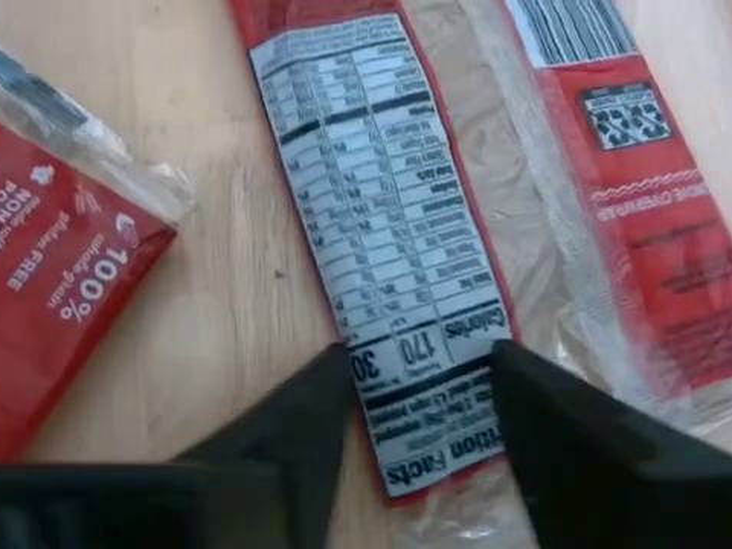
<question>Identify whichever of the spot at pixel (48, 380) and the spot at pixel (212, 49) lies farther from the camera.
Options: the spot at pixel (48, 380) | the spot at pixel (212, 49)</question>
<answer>the spot at pixel (212, 49)</answer>
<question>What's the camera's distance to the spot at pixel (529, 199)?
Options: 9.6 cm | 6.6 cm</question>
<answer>9.6 cm</answer>
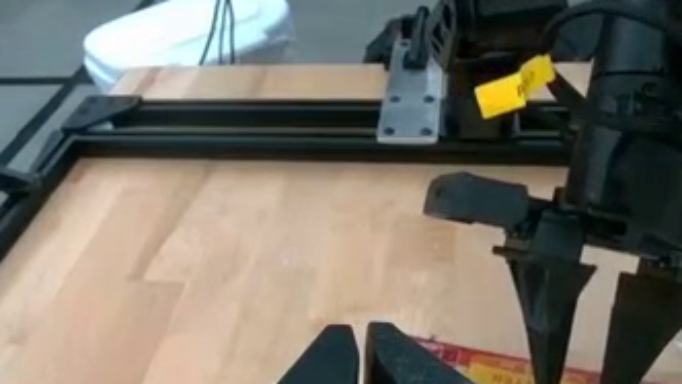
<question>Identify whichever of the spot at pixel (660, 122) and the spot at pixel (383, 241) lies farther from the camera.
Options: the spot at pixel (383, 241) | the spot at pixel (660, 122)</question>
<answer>the spot at pixel (383, 241)</answer>
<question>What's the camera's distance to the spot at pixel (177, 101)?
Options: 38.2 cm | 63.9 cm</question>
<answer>63.9 cm</answer>
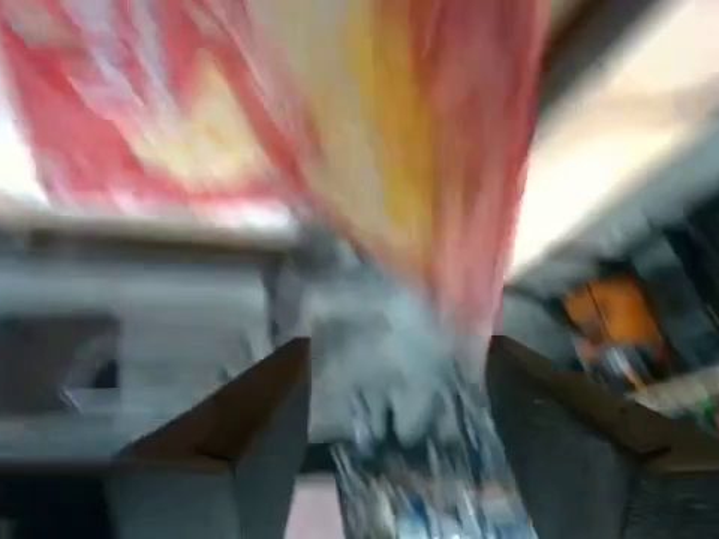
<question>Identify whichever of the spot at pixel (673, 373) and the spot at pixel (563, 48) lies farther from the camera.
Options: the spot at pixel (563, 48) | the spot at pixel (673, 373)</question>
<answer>the spot at pixel (673, 373)</answer>
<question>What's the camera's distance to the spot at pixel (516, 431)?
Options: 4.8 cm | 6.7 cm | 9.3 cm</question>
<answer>9.3 cm</answer>
